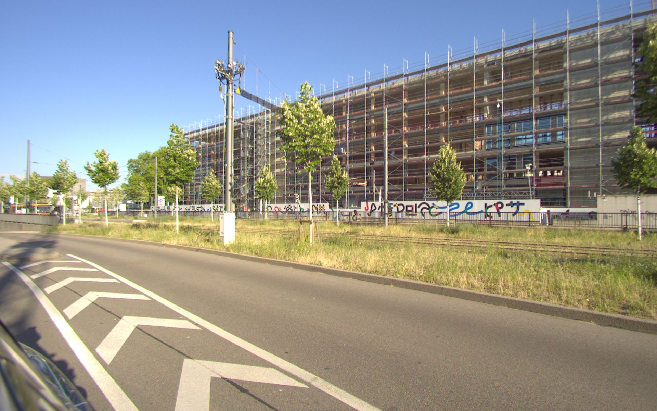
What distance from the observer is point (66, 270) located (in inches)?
344

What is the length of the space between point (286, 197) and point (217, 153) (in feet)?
72.3

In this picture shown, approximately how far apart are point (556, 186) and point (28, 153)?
6043 centimetres

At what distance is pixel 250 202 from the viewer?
71.2m

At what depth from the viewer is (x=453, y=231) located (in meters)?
22.8

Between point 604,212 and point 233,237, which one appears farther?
point 604,212

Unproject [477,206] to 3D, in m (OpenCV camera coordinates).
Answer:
(16.16, 0.24, 35.75)

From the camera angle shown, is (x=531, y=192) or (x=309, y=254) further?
(x=531, y=192)

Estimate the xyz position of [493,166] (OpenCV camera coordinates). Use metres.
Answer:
(20.77, -4.49, 41.59)

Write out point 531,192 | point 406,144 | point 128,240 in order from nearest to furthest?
point 128,240 → point 531,192 → point 406,144

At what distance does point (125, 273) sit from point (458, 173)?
21.6m

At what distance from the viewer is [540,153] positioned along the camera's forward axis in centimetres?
3947

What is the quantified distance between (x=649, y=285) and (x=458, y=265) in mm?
3174

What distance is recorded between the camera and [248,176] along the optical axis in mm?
70874

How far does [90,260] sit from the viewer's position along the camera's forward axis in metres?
10.5

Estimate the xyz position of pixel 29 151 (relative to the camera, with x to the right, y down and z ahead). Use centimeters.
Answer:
(-3538, -614, 4114)

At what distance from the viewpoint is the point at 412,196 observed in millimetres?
47184

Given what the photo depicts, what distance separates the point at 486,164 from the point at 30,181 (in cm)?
5208

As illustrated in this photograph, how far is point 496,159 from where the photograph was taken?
4110 centimetres

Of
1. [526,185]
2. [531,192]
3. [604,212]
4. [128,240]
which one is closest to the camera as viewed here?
[128,240]

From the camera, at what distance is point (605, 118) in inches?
1374

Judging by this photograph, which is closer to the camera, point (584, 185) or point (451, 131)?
point (584, 185)

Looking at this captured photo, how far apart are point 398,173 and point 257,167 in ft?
88.4
